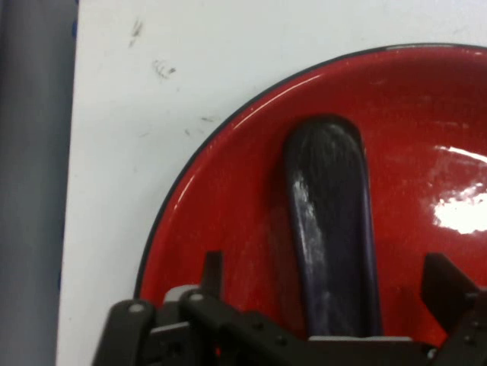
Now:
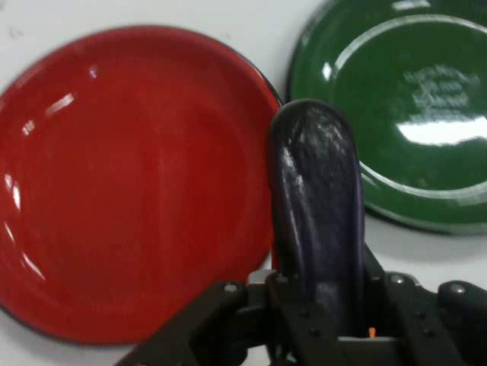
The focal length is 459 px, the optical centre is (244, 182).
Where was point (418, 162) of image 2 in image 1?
out of view
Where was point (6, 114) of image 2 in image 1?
[193, 205]
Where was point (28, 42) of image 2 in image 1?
[196, 87]
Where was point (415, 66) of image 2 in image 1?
out of view
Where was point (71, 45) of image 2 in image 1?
[292, 90]
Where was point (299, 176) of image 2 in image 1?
moved
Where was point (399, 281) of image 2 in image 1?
on the gripper
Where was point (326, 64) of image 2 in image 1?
out of view
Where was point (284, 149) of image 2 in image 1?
moved
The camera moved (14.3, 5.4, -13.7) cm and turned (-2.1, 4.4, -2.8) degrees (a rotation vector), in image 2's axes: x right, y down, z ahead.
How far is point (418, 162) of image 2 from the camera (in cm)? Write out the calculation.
Same point in image 1: out of view, so can't triangulate
Estimated depth ≈ 33.8 cm
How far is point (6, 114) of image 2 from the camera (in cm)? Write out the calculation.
Same point in image 1: (193, 205)
Lens distortion: small
Without the rotation = (193, 205) rotated by (2.1, -4.4, 2.8) degrees = (156, 185)
Shift in x = 156 - 6 = 150 px
Pixels from centre = 156 - 244 = -88 px
Depth = (focal length · move right - pixels from centre · move ahead) / shift = (459 · 14.3 - (-88) · (-13.7)) / 150 = (6563.7 - 1205.6) / 150 = 5358.1 / 150 = 35.7 cm
